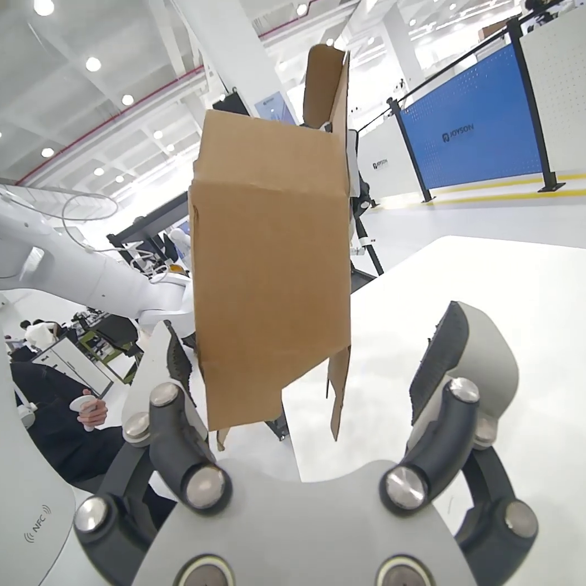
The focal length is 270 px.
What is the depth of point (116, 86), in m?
3.877
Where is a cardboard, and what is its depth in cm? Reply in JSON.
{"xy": [270, 206], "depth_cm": 12.6}
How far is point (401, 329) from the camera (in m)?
0.510
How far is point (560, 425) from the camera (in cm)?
25.7
